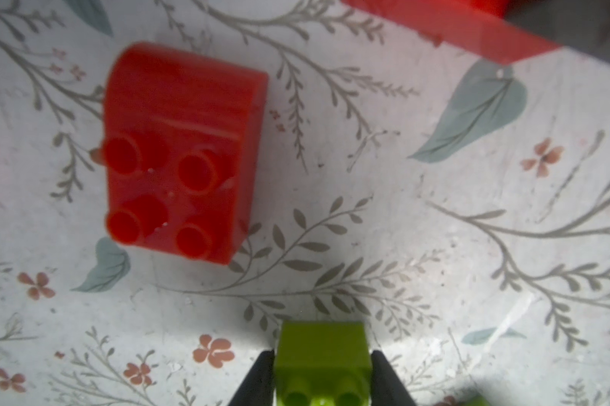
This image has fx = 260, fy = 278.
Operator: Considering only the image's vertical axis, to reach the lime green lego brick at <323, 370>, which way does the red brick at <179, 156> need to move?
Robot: Down.
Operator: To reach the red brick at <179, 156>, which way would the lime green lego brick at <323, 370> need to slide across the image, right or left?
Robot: Left.
